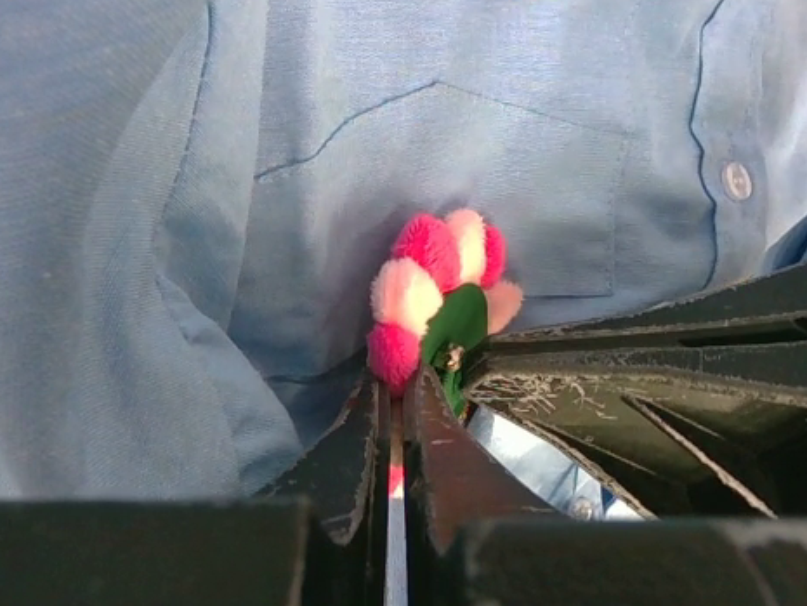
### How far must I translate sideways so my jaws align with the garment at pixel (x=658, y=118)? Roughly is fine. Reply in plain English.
3 inches right to line up with the garment at pixel (x=658, y=118).

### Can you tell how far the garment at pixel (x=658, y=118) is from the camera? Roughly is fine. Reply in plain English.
Looks like 7 inches.

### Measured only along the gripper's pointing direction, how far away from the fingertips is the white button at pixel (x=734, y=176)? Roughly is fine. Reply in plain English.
3 inches forward.

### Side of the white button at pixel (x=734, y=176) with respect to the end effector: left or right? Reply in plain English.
Going by the photo, right.

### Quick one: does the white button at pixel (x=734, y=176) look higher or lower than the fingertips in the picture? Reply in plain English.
In the picture, the white button at pixel (x=734, y=176) appears higher than the fingertips.

